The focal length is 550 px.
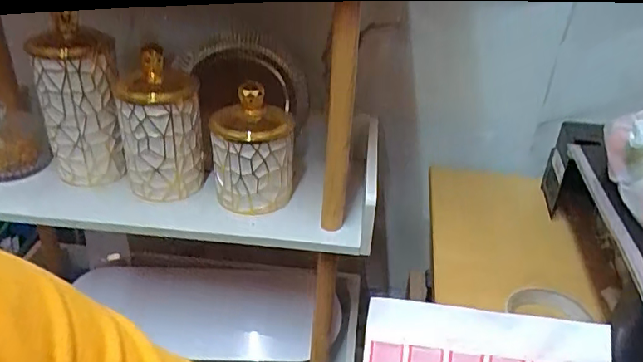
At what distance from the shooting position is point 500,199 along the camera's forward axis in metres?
0.843

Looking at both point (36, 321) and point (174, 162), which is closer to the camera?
point (36, 321)

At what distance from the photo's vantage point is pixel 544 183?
0.757 meters

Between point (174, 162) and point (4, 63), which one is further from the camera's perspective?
point (4, 63)

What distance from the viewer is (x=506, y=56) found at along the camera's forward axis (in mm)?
788

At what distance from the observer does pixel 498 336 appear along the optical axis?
0.478 m

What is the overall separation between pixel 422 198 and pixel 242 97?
1.239 feet

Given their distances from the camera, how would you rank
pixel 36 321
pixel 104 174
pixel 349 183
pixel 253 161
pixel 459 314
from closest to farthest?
pixel 36 321, pixel 459 314, pixel 253 161, pixel 104 174, pixel 349 183

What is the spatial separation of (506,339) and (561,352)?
47 mm

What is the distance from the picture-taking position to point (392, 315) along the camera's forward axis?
19.21 inches

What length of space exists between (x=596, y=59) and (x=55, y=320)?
93.7 cm

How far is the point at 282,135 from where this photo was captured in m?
0.736

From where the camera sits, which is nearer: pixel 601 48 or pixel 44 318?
pixel 44 318

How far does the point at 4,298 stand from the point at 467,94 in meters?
0.776

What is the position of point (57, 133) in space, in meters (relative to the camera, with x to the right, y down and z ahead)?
(-0.364, -0.066, 0.757)

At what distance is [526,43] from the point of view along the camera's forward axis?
0.802 metres

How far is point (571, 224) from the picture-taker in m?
0.710

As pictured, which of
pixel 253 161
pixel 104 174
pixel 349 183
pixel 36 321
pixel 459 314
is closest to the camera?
pixel 36 321

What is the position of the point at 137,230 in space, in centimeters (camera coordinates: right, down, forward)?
(-23.6, 6.4, 70.4)

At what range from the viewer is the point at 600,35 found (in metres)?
0.898

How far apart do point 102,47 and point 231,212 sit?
27.5 centimetres

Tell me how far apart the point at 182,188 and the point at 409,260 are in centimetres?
47.4

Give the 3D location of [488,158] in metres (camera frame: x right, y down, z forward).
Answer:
(0.308, -0.042, 1.013)
